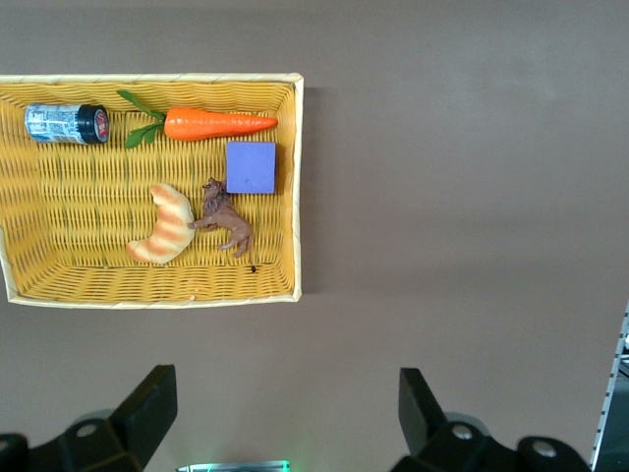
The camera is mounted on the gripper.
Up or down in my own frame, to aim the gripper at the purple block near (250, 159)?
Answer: up
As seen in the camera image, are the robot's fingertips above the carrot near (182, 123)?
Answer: no
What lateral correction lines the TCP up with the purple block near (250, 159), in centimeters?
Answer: left by 6.9 centimeters
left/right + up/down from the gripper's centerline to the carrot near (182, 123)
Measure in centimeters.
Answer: left by 15.7 centimeters, then up by 16.6 centimeters
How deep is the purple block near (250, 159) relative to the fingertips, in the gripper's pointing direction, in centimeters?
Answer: 32.6 centimeters
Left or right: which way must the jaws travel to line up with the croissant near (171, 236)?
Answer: left
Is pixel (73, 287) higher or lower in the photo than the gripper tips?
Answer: higher
